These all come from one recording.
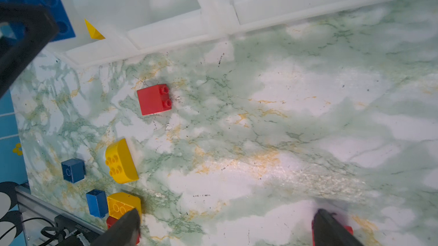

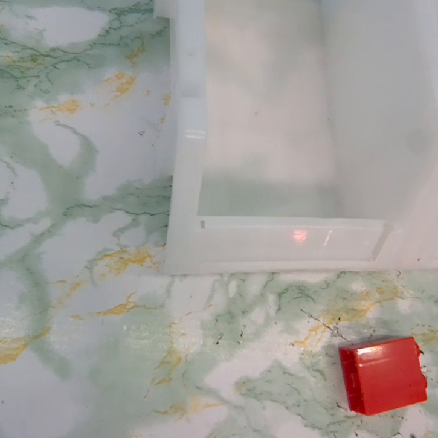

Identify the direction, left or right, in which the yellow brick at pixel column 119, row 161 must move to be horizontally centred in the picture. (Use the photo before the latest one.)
right
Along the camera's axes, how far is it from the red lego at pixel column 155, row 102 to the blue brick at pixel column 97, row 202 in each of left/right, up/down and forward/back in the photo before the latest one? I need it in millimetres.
left 133 / down 158 / forward 94
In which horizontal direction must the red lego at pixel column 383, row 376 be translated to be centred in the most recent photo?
left
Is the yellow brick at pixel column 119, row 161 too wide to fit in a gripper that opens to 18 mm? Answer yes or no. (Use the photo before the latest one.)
yes
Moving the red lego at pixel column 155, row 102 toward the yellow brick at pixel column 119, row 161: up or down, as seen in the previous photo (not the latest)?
down
